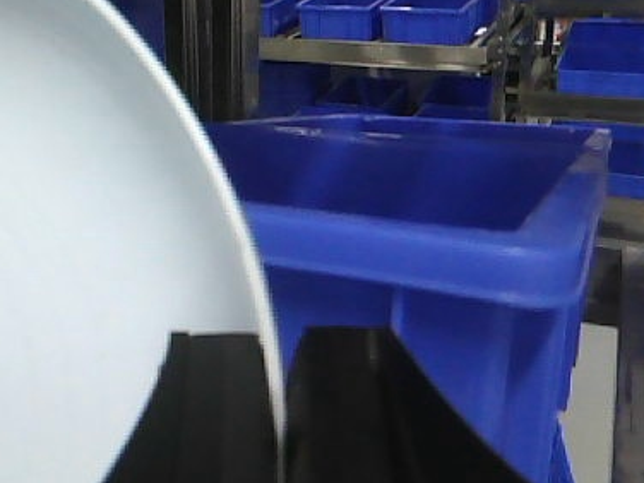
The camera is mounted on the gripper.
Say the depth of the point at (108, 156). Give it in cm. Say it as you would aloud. fifteen centimetres
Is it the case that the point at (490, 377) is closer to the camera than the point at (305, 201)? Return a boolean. true
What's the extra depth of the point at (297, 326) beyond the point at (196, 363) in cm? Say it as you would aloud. fifteen centimetres
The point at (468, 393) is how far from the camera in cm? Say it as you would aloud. twenty-three centimetres
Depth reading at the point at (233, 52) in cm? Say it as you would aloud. ninety-five centimetres
